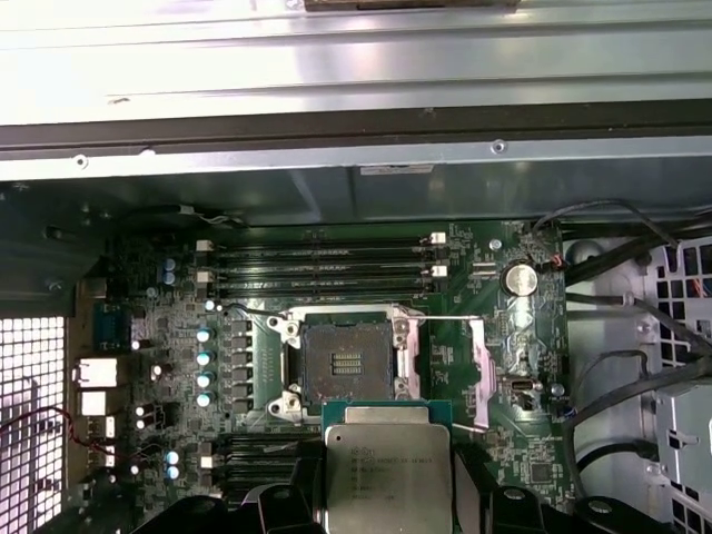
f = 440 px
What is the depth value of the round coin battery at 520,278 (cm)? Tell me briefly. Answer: Maybe 28.3 cm.
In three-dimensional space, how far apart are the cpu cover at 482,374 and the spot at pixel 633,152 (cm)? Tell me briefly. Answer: roughly 17.6 cm
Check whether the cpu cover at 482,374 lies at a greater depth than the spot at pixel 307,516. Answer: yes
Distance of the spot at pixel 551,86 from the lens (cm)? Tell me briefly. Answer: Estimated at 31.0 cm.
